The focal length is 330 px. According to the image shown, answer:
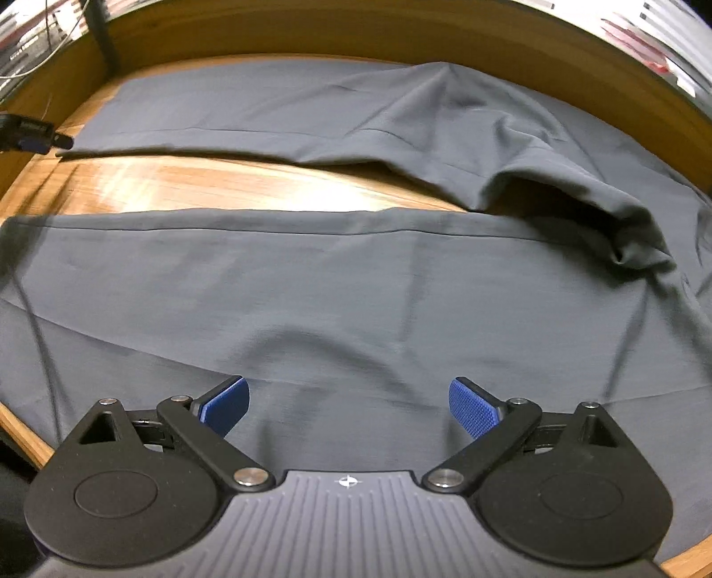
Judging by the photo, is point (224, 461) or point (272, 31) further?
point (272, 31)

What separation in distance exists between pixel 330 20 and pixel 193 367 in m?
0.459

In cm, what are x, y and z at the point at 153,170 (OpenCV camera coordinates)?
(-20.5, -14.1, 28.4)

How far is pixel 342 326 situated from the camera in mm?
207

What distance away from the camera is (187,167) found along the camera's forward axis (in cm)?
28.3

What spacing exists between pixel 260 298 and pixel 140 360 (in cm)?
10.2

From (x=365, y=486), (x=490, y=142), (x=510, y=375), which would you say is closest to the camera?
(x=365, y=486)

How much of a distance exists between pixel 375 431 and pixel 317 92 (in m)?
0.364

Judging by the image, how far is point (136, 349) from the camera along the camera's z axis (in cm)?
20.5

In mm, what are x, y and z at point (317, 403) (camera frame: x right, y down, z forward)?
(-18, 60, 191)

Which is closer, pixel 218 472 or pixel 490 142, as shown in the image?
pixel 218 472

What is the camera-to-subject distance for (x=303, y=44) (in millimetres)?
369

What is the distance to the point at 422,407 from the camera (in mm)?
185

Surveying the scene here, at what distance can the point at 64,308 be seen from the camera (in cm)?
21.2

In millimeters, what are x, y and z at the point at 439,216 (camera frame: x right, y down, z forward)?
(69, -66, 236)

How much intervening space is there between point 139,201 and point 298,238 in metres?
0.178

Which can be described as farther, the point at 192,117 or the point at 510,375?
the point at 192,117

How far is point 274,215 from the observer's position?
242 mm

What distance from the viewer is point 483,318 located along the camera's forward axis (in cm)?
20.9

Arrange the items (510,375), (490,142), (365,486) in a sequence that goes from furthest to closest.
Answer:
(490,142), (510,375), (365,486)

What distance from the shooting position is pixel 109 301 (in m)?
0.220

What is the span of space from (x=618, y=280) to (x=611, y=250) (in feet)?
0.087

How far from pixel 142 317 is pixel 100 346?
4.6 cm
